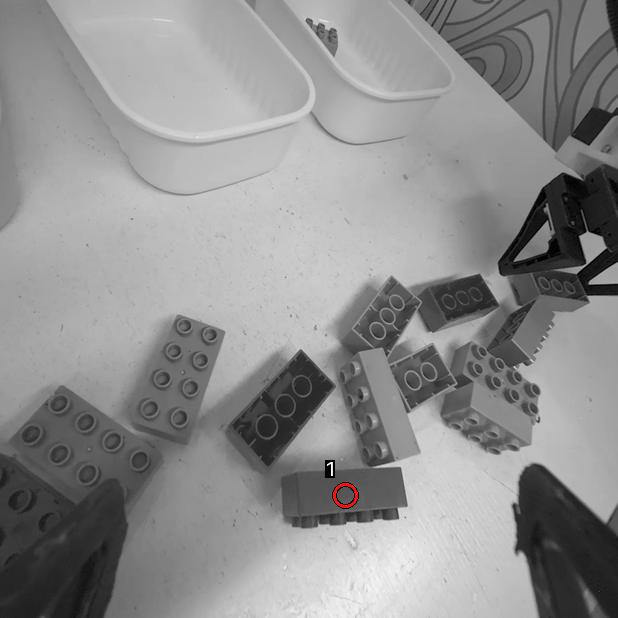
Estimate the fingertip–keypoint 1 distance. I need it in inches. 4.1 inches
